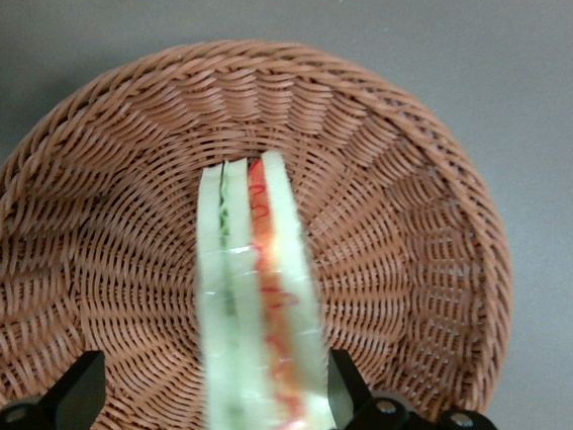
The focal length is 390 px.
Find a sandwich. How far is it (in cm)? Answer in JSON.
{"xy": [258, 308], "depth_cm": 16.3}
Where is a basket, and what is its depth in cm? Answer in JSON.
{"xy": [66, 258], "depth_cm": 23.8}
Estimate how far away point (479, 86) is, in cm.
25.5
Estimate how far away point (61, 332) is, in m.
0.242
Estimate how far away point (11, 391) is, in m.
0.216
